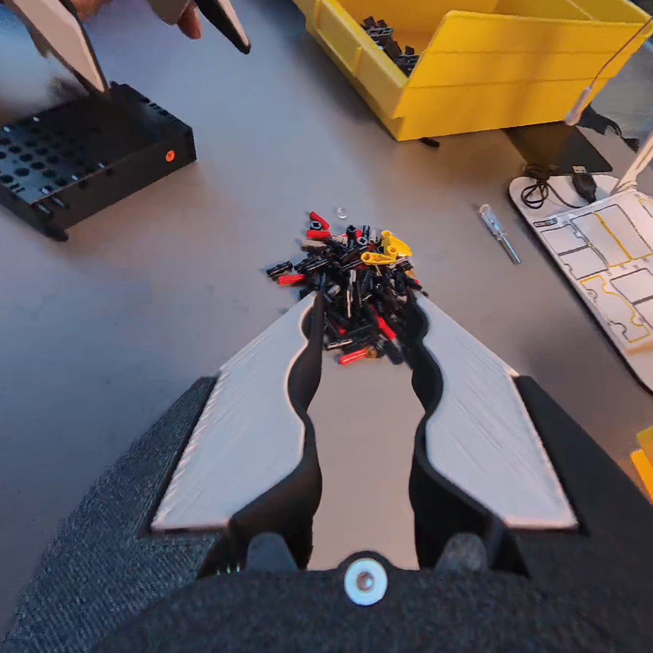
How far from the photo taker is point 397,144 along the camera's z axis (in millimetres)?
335

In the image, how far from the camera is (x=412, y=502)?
0.264 feet

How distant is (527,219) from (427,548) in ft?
0.87

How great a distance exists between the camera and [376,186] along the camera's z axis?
300 mm

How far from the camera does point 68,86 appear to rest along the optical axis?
29.9cm

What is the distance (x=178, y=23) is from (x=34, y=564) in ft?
0.99

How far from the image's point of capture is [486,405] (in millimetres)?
81

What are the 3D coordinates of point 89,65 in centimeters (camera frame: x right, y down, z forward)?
(-10.5, -11.9, 19.1)

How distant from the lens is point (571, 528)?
5.7 cm

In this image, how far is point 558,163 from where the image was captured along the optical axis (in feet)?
1.21

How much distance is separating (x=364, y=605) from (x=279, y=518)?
2.4cm

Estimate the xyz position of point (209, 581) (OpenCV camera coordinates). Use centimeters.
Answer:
(-1.5, 3.4, 5.3)

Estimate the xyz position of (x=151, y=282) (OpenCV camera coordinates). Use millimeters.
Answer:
(-93, -24, 224)

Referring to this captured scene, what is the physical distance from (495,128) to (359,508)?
38.1cm

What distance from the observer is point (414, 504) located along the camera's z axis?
0.08 metres

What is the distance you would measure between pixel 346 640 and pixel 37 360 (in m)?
0.20

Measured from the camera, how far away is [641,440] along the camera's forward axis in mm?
181
